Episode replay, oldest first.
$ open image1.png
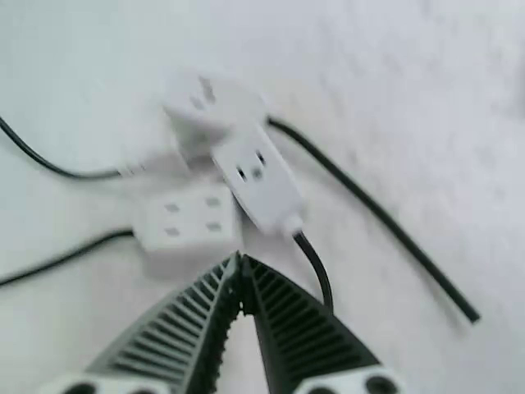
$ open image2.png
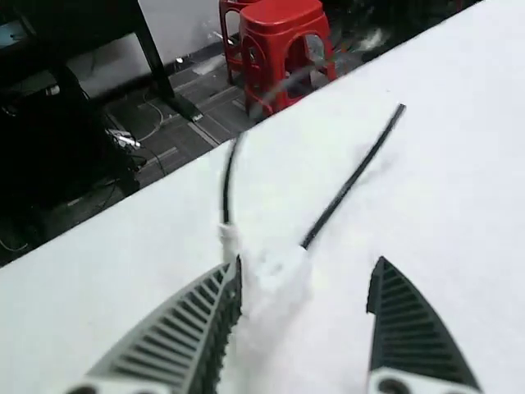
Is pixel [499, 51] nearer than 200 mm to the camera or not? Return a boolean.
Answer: false
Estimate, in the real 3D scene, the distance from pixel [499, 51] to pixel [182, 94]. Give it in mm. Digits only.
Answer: 1734
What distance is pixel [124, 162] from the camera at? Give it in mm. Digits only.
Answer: 1348
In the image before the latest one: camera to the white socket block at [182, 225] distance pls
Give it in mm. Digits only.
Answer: 168
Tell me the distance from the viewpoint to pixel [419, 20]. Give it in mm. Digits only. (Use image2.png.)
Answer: 1753
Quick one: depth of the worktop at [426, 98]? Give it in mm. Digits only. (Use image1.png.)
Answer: 178
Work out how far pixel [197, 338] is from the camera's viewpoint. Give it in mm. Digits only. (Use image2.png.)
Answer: 91
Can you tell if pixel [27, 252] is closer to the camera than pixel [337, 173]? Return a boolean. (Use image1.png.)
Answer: false
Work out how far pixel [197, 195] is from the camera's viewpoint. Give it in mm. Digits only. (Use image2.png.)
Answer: 291
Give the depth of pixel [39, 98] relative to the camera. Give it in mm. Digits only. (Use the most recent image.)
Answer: 1324
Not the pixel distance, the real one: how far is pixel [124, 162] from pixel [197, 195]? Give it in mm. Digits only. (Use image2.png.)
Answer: 1155
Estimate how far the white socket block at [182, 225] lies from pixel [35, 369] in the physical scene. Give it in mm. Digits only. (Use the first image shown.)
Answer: 108
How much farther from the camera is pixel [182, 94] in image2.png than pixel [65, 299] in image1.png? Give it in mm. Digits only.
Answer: 1721
